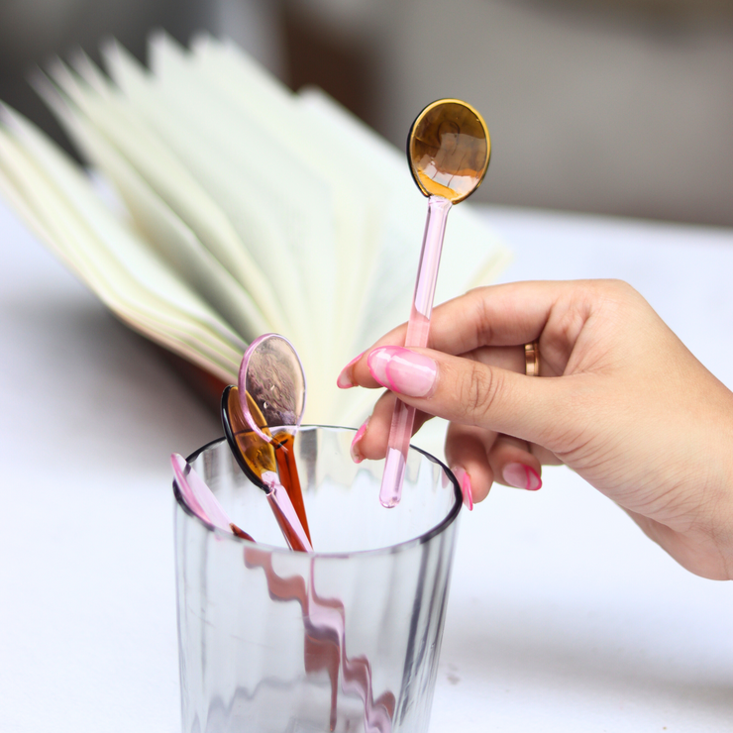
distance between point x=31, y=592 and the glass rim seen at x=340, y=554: 174 millimetres
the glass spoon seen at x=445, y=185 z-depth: 361 millimetres
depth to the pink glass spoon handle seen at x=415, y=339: 364 millimetres
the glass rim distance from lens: 281 millimetres
